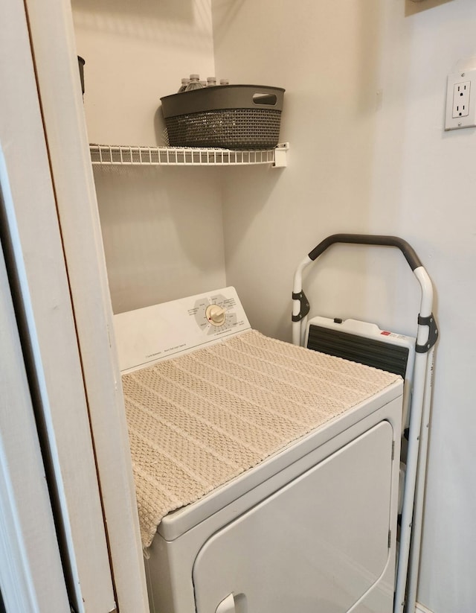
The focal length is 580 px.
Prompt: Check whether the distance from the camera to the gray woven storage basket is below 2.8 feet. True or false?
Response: False

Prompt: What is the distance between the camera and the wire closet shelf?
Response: It's 5.1 feet away.

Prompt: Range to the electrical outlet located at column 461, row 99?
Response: Somewhere near 4.1 feet.

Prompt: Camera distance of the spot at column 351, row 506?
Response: The camera is 4.2 feet from the spot at column 351, row 506.

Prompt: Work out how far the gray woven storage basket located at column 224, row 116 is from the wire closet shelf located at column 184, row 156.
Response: Roughly 0.5 feet.

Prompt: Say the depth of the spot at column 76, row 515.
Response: Roughly 2.6 feet from the viewpoint.

